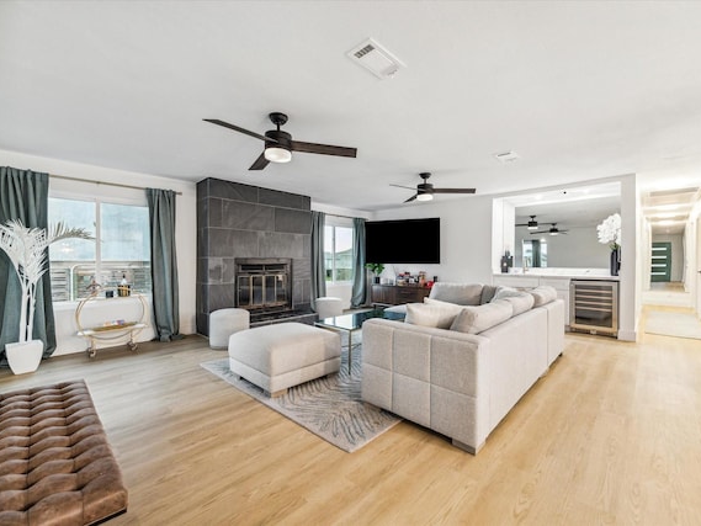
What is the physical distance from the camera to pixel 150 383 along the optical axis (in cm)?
318

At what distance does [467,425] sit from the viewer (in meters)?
1.99

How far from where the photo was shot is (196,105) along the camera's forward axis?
8.59ft

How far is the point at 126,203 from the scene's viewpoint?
15.3 ft

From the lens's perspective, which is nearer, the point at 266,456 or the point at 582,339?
the point at 266,456

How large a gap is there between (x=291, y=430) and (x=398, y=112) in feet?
8.64

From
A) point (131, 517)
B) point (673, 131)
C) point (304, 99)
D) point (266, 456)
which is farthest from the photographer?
point (673, 131)

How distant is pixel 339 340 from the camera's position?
3.28 metres

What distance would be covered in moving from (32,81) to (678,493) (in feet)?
15.4

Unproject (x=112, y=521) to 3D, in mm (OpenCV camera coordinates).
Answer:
(-1119, 1222, 1554)

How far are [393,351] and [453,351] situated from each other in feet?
1.60

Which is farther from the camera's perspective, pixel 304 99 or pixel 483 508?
pixel 304 99

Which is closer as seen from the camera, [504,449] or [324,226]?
[504,449]

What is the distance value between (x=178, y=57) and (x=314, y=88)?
2.83ft

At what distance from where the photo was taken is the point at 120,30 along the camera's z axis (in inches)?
70.2

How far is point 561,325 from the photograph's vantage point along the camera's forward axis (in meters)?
3.70

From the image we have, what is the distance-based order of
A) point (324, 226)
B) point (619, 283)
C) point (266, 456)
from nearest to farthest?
1. point (266, 456)
2. point (619, 283)
3. point (324, 226)

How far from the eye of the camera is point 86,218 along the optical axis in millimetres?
4404

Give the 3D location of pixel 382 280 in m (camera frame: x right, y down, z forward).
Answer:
(0.84, 0.45, 8.23)

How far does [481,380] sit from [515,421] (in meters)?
0.77

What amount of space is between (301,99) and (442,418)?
8.28 ft

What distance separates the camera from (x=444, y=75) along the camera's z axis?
7.02 feet

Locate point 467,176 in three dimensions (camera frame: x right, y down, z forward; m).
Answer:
(1.75, -1.28, 4.74)
